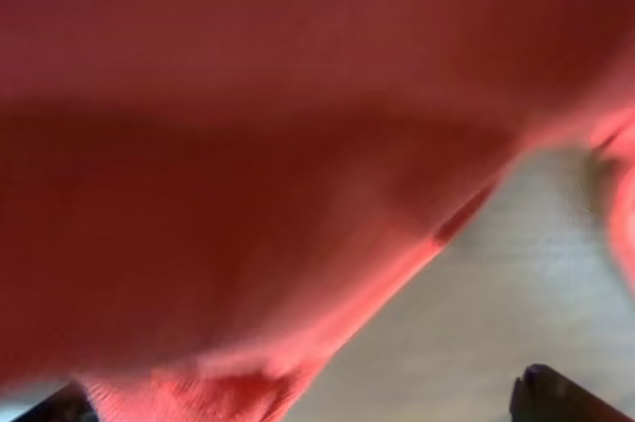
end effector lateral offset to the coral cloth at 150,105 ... 2.4 cm left
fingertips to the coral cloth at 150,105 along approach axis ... 1.0 cm
